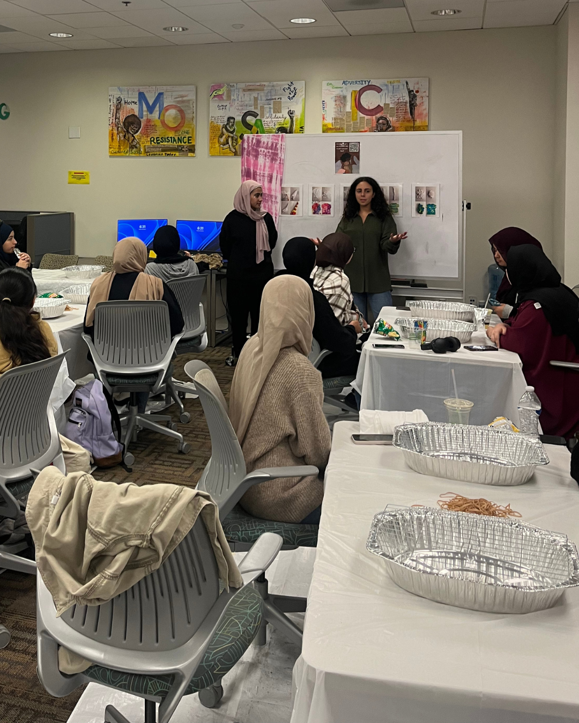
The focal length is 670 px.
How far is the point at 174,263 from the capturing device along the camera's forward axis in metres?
4.88

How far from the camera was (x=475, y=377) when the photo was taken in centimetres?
316

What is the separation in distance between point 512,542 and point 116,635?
0.79 m

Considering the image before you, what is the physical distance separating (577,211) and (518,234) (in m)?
2.02

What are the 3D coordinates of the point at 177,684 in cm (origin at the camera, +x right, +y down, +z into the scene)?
(-22, 62, 130)

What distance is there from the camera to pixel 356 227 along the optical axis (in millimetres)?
5445

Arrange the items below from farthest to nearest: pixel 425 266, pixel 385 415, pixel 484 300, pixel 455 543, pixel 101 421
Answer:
pixel 484 300 → pixel 425 266 → pixel 101 421 → pixel 385 415 → pixel 455 543

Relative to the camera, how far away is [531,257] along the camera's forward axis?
317cm

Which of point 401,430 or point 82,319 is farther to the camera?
point 82,319

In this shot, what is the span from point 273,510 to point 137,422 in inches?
88.5

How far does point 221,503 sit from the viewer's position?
198 cm

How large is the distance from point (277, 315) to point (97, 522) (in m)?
1.08

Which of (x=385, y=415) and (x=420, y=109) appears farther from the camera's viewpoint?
(x=420, y=109)

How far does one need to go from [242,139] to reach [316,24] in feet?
4.34

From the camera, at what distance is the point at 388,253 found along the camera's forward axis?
17.8ft

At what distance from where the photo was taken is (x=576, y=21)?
5297 millimetres

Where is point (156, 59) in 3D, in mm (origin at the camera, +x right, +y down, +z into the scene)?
(-1367, -3112, 6949)

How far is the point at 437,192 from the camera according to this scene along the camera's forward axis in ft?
17.8

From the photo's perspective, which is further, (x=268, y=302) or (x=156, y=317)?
(x=156, y=317)

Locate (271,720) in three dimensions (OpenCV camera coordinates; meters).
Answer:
(-0.05, 0.97, 1.83)

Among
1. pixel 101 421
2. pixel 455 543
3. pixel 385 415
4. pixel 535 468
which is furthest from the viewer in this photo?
pixel 101 421

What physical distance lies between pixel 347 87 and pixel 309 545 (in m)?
5.47

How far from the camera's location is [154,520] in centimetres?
117
